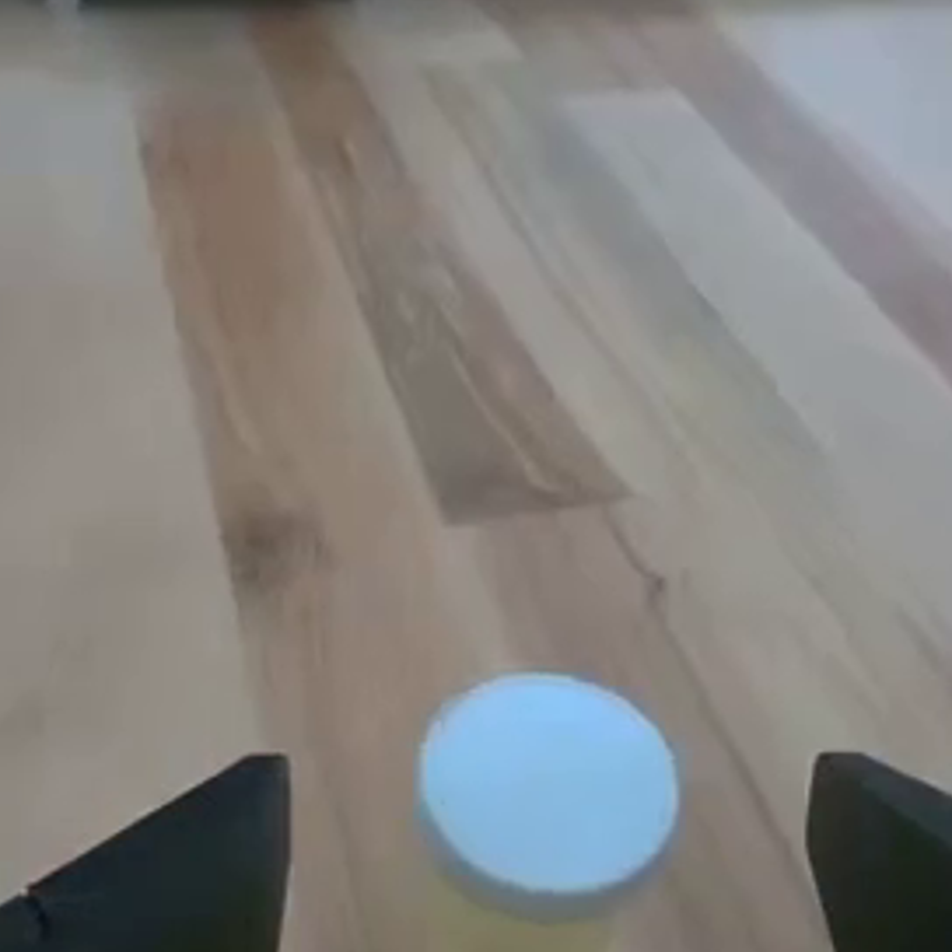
Operator: what is distance of the white cap located at 547,764 to the camera
Give it in millimeters.
Robot: ~114 millimeters
Operator: Can you estimate how wide the white cap located at 547,764 actually is (millimeters)?
Robot: ~25 millimeters
